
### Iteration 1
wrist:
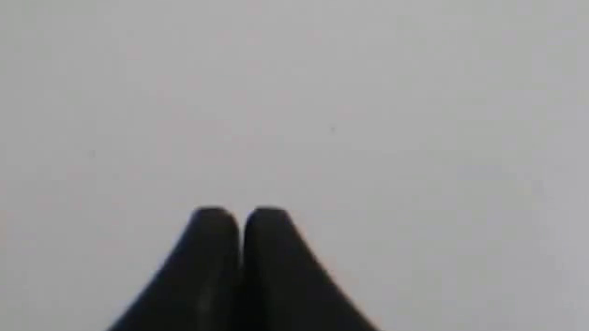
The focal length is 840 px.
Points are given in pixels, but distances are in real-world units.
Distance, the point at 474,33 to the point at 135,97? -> 21.9 cm
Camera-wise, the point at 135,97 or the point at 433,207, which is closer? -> The point at 433,207

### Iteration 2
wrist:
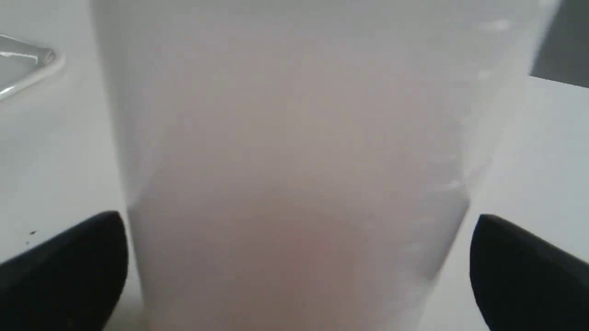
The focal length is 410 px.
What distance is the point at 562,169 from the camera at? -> 25.2 cm
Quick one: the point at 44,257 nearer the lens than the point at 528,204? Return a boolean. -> True
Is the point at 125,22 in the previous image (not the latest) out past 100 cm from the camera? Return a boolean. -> False

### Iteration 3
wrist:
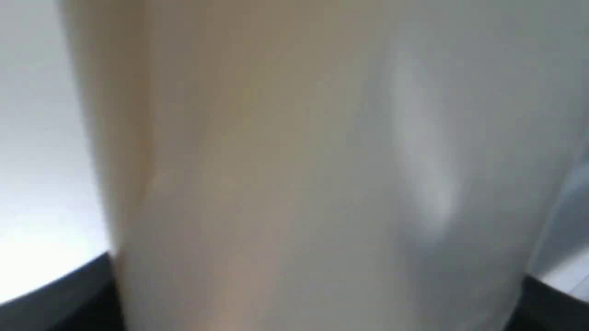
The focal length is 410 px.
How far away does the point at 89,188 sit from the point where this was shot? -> 30.2 cm
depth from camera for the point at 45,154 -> 25.2 cm
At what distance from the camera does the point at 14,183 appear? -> 24.5 cm
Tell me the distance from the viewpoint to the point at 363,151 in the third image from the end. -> 42.1 cm
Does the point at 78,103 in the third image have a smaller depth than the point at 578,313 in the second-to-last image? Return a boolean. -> False
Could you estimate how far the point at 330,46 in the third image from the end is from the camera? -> 51.0 cm
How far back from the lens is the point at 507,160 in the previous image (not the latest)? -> 25.5 cm
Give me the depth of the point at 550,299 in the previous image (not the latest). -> 8.2 cm
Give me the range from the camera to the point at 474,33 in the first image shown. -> 53.1 cm
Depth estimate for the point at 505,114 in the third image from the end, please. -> 45.6 cm
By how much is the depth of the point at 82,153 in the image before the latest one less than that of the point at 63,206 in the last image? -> 6.2 cm
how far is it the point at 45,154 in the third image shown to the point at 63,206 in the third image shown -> 5.3 cm
